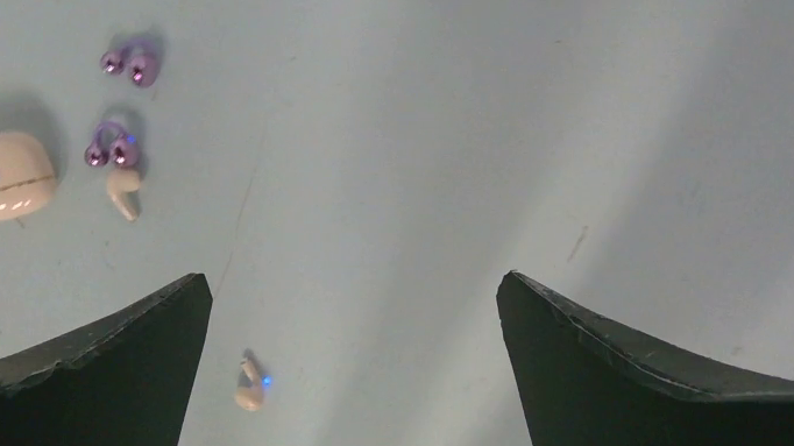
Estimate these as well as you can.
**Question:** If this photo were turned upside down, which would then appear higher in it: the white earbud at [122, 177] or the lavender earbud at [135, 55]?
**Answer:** the white earbud

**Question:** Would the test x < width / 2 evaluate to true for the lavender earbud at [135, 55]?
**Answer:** yes

